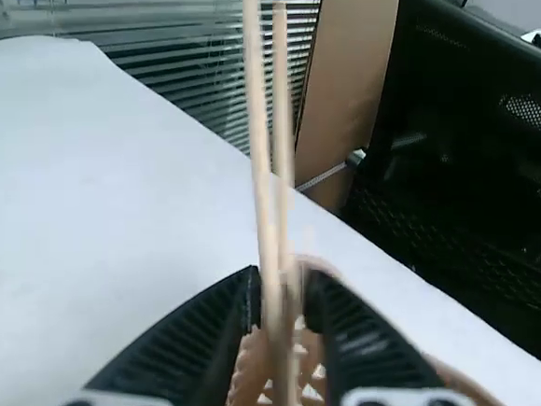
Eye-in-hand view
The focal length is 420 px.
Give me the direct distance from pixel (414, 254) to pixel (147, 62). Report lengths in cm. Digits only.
57.0
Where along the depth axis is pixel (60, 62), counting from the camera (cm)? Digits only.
52.3
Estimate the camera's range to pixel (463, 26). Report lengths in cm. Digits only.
43.7
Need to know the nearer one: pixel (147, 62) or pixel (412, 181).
pixel (412, 181)
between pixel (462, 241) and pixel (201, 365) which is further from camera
pixel (462, 241)
